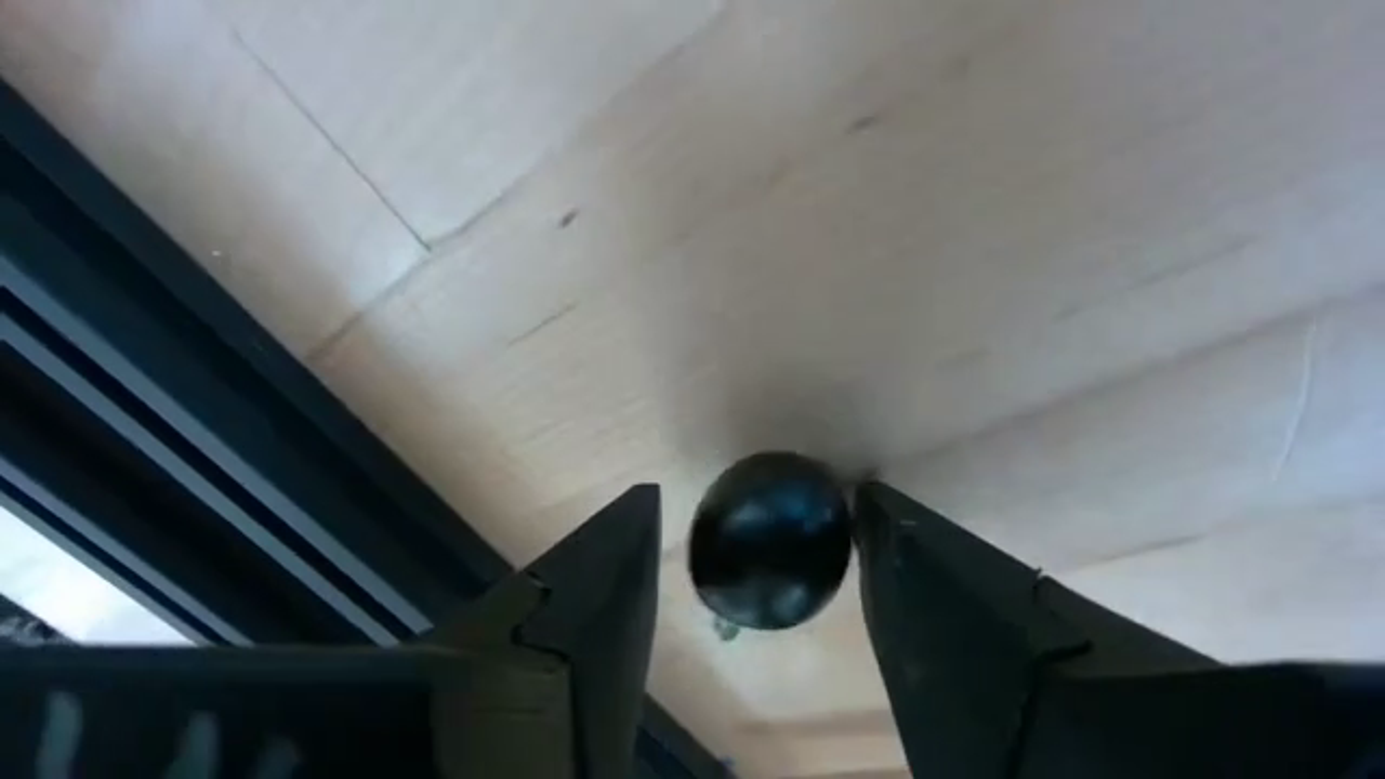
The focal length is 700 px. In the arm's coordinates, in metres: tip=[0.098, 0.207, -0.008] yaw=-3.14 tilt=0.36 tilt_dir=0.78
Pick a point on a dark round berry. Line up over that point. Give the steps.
Dark round berry: pixel (769, 544)
Spot straight below the gripper: (763, 518)
Gap right in the picture: about 0.004 m
Gap up in the picture: about 0.012 m, after correcting for the viewing angle (in raw pixels, the point is below the landing spot)
Picture right, in the arm's axes = (cos(yaw), sin(yaw)) = (cos(-3.14), sin(-3.14)) = (-1.000, -0.002)
Picture up, in the arm's axes = (-sin(yaw), cos(yaw)) = (0.002, -1.000)
Move = gap right * picture right + gap up * picture up = 0.004 * (-1.000, -0.002) + 0.012 * (0.002, -1.000) = (-0.004, -0.012) m
New position = tip + move = (0.098, 0.207) + (-0.004, -0.012) = (0.094, 0.195) m
Distance to move = sqrt((-0.004)^2 + (-0.012)^2) = 0.013 m
Lined up before the move (within 0.02 m)? 0.013 < 0.02, so yes
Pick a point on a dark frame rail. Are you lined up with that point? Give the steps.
Dark frame rail: pixel (198, 436)
Spot straight below the gripper: (763, 518)
Gap right in the picture: about -0.084 m
Gap up in the picture: about 0.014 m
Picture right, in the arm's axes = (cos(yaw), sin(yaw)) = (cos(-3.14), sin(-3.14)) = (-1.000, -0.002)
Picture up, in the arm's axes = (-sin(yaw), cos(yaw)) = (0.002, -1.000)
Move = gap right * picture right + gap up * picture up = -0.084 * (-1.000, -0.002) + 0.014 * (0.002, -1.000) = (0.084, -0.014) m
New position = tip + move = (0.098, 0.207) + (0.084, -0.014) = (0.182, 0.193) m
Distance to move = sqrt(0.084^2 + (-0.014)^2) = 0.085 m
Lined up (within 0.02 m)? 0.085 >= 0.02, so no
